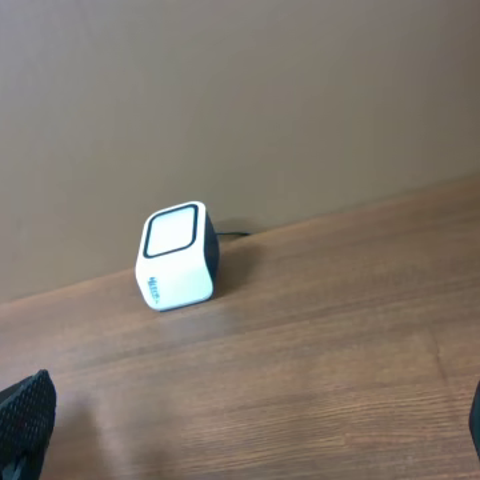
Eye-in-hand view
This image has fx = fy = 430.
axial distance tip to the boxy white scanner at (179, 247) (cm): 39
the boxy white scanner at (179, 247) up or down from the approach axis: down
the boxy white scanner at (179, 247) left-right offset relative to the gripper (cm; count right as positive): -10
